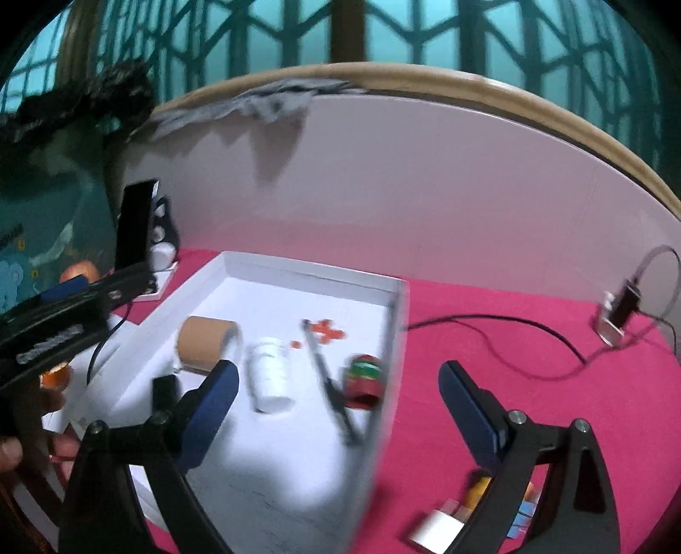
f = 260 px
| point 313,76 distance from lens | 10 inches. |
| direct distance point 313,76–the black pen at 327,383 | 14 inches. |
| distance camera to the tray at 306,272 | 13 inches. |
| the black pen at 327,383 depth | 9 inches. |
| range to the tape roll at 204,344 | 8 inches. |
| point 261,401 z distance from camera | 7 inches. |
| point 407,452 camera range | 7 inches. |
